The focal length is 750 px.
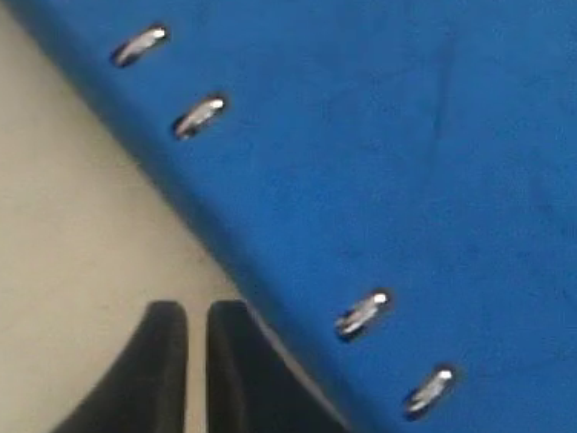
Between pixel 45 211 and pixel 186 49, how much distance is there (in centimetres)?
4.9

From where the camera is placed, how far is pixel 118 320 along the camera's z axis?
16.4cm

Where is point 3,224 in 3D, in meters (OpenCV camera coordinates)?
(-0.064, 0.002, 0.164)

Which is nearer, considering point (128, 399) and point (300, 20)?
point (128, 399)

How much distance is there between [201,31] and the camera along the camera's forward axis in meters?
0.157

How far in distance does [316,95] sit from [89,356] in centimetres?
7.4

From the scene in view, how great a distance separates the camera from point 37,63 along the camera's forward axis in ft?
0.567

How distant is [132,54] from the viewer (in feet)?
0.499

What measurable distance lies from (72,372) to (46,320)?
0.013 m

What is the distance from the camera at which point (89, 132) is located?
0.172 m

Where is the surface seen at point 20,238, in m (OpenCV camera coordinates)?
(-0.060, 0.005, 0.164)

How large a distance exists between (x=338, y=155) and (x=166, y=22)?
0.150ft

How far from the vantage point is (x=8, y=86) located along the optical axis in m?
0.171

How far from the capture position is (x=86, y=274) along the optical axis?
16.4 cm

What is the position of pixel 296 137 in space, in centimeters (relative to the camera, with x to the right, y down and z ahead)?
(0.2, -1.6, 15.2)

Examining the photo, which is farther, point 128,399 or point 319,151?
point 319,151

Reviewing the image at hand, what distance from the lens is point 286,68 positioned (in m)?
0.157

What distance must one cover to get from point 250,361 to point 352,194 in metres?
0.058

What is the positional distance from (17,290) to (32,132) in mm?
37

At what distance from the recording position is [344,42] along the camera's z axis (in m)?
0.161
